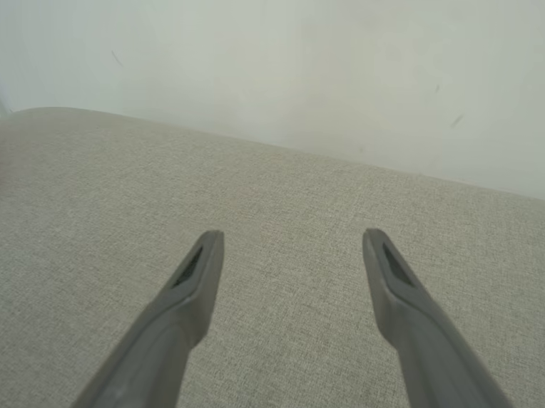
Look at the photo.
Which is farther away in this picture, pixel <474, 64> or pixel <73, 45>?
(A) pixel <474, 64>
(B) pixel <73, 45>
(B) pixel <73, 45>
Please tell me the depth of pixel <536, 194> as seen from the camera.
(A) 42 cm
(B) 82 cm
(A) 42 cm
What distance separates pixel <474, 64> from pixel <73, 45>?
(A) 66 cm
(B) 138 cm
(A) 66 cm
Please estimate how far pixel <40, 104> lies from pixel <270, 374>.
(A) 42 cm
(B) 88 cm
(B) 88 cm
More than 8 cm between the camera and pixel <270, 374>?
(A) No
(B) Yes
(B) Yes
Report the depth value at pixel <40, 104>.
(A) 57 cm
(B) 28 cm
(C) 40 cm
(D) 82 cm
(D) 82 cm
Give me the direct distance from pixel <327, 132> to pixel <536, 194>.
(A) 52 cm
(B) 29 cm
(B) 29 cm
